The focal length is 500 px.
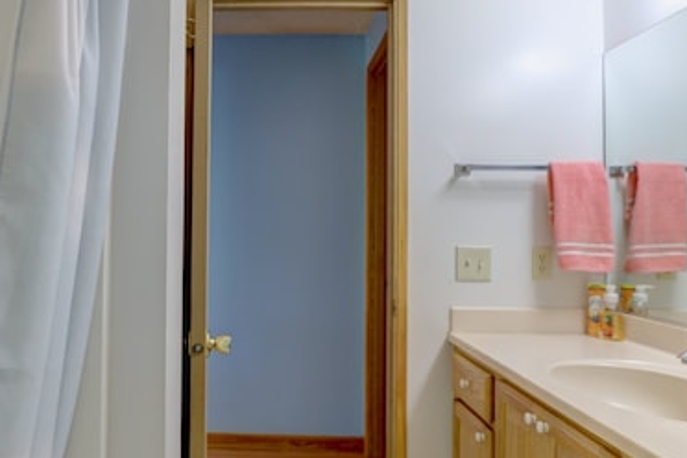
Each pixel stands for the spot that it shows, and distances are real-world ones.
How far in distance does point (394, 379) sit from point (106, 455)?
1410 mm

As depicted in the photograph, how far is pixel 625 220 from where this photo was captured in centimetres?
206

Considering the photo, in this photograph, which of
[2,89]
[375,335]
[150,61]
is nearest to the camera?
[2,89]

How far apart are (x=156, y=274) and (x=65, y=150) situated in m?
0.27

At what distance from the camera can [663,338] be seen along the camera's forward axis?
185cm

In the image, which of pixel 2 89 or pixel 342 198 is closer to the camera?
pixel 2 89

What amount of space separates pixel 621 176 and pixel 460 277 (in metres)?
0.68

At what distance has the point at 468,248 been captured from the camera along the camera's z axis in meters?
2.09

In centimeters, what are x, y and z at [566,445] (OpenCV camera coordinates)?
(49, 50, 126)

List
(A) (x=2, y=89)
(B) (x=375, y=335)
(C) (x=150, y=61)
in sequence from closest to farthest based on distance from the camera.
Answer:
(A) (x=2, y=89) → (C) (x=150, y=61) → (B) (x=375, y=335)

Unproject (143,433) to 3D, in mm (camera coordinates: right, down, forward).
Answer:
(-337, 342, 787)

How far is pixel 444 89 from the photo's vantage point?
209 centimetres

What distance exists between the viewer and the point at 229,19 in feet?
9.07

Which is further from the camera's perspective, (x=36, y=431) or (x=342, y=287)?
(x=342, y=287)

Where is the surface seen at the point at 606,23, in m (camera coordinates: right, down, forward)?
(0.98, -0.79, 2.18)

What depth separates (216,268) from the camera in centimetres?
290

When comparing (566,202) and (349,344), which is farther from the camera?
(349,344)

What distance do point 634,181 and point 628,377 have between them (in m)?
0.74

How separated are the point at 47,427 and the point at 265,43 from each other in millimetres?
2692

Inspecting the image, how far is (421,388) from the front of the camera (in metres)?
2.05

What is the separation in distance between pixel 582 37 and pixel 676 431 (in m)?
1.59

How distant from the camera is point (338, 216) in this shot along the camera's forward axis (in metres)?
3.02

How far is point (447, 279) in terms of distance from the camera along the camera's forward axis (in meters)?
2.08
